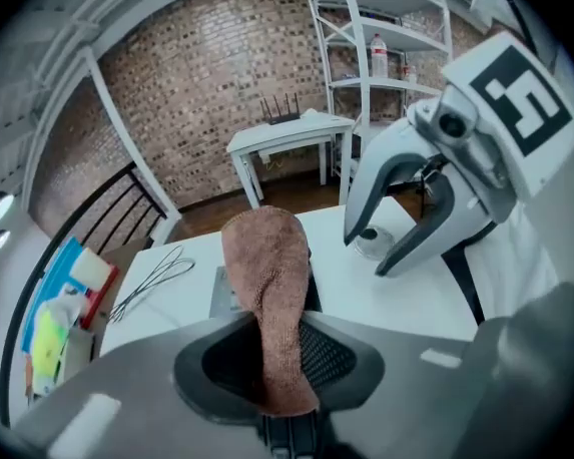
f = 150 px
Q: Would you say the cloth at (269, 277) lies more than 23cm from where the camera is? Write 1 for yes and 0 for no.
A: 0
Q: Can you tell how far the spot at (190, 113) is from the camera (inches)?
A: Maybe 44.6in.
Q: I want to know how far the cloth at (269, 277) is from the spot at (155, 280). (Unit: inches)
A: Around 10.4in, point to point.
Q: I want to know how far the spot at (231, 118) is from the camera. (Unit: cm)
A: I'd say 126.7cm.
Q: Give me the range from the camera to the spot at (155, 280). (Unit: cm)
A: Its depth is about 21.3cm.
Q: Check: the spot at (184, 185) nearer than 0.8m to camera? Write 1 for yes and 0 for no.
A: 0
